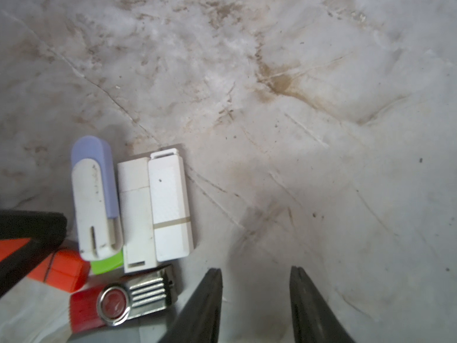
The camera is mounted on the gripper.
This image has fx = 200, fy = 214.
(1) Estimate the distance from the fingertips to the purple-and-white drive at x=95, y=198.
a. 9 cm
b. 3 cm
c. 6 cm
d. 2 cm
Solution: a.
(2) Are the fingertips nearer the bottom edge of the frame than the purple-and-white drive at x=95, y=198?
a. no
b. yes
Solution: b.
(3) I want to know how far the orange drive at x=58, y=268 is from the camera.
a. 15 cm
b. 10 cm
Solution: b.
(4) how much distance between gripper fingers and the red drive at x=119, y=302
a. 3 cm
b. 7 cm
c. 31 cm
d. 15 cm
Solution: b.
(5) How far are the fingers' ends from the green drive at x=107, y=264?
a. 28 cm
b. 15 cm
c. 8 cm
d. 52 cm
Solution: c.
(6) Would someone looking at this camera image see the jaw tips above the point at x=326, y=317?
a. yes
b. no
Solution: a.
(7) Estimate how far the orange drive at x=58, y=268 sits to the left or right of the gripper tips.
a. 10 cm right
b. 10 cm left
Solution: b.
